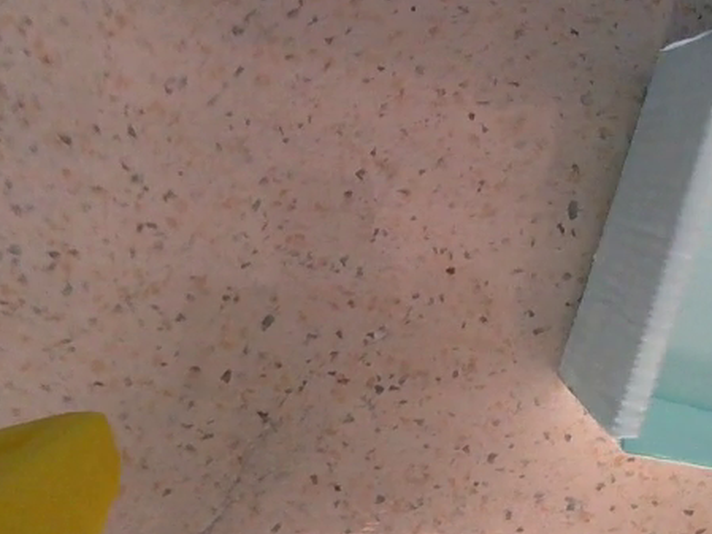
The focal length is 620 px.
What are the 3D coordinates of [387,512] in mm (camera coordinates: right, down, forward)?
(10, 72, 186)

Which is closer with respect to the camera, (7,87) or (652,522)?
(7,87)

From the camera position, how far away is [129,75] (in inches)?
6.73

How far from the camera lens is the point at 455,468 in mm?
185

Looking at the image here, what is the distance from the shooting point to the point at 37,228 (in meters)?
0.17

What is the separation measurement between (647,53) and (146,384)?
0.18 metres

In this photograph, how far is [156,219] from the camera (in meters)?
0.17

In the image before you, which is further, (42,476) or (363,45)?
(363,45)

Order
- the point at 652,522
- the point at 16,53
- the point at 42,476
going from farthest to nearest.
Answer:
the point at 652,522 → the point at 16,53 → the point at 42,476

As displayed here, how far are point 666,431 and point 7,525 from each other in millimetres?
157

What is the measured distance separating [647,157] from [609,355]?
5.6 centimetres

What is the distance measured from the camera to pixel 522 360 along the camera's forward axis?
0.602ft

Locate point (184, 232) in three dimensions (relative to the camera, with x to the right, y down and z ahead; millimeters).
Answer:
(-47, -10, 176)

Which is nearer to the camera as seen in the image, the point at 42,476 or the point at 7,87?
the point at 42,476

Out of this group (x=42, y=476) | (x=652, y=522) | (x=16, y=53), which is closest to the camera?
(x=42, y=476)

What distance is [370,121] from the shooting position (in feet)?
0.57

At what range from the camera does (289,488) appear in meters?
0.18

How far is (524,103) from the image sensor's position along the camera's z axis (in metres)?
0.18

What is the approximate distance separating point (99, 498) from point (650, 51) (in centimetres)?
18.1

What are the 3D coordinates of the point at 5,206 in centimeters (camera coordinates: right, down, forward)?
(-9.4, -1.7, 17.3)

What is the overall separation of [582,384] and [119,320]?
0.13 m

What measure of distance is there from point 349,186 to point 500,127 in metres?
0.05

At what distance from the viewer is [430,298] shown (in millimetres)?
180
